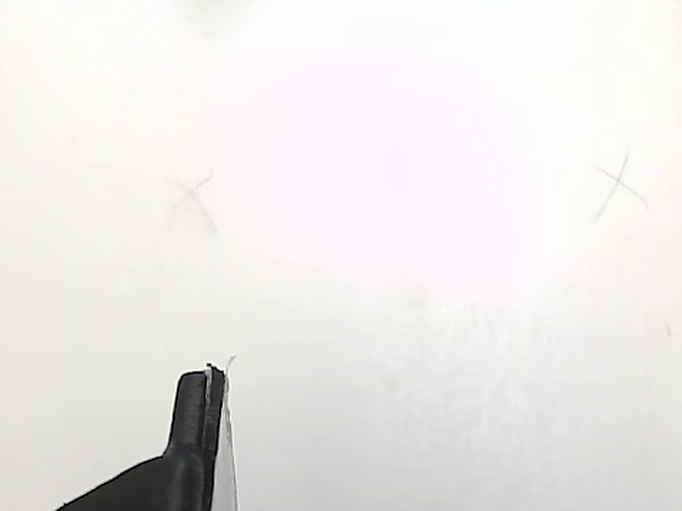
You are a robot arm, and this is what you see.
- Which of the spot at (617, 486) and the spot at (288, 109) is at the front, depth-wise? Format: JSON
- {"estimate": "spot at (617, 486)"}
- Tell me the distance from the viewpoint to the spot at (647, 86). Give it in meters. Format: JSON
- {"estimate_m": 0.25}
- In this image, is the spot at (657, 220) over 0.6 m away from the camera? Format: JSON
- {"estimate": false}
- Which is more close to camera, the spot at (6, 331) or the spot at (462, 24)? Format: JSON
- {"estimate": "spot at (6, 331)"}
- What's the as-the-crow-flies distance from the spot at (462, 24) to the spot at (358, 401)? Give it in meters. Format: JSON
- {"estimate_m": 0.11}
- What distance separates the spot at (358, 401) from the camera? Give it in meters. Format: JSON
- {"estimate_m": 0.22}
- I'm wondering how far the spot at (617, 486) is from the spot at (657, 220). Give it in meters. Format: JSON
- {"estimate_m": 0.07}
